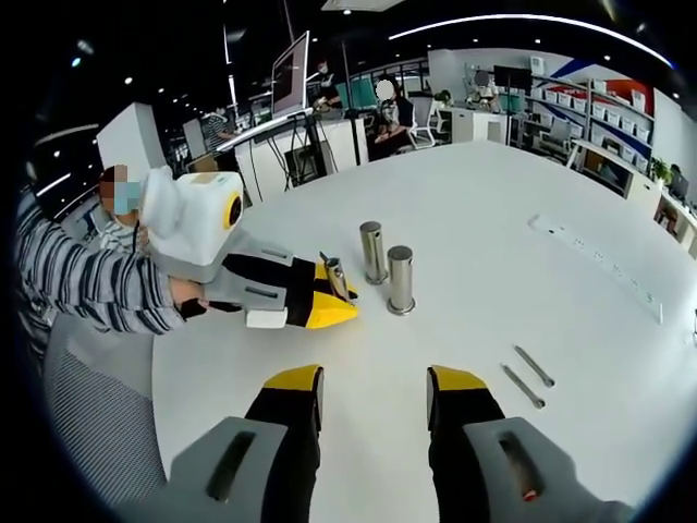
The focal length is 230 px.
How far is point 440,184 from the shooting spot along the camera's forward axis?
16.61 inches

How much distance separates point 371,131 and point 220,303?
7.917ft

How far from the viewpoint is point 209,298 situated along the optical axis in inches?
5.30

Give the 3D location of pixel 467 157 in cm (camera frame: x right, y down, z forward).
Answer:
(30.4, -31.6, 56.4)

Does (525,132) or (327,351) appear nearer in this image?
(327,351)

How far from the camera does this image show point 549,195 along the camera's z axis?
360 millimetres

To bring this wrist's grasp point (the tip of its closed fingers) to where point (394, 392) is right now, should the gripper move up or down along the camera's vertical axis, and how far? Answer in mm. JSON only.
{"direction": "down", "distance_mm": 33}

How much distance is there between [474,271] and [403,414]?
0.551 ft

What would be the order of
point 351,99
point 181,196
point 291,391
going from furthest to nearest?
point 351,99
point 181,196
point 291,391

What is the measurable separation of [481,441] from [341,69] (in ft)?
6.50

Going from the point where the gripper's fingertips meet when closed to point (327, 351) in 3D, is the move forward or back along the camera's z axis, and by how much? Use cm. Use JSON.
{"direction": "forward", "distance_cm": 6.3}

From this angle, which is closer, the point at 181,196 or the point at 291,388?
the point at 291,388

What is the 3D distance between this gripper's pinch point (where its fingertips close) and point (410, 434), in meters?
0.06

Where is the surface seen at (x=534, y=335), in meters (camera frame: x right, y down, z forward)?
(0.158, 0.063, 0.162)

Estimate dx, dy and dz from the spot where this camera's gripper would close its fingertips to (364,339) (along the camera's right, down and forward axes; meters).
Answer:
(-0.003, 0.001, 0.068)

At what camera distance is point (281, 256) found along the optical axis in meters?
0.20

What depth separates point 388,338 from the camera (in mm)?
192

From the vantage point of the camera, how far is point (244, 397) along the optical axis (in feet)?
0.52

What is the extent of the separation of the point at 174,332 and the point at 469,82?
5.56 metres

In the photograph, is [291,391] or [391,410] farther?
[391,410]

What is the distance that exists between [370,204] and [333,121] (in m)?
1.91

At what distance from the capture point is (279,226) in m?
0.37

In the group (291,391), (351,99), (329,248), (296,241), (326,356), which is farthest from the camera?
(351,99)

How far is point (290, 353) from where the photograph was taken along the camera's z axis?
0.19m

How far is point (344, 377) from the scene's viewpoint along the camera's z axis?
0.17 meters

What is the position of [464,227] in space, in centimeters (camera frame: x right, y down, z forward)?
(14.4, -5.6, 30.1)

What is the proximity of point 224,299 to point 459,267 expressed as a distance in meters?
0.23
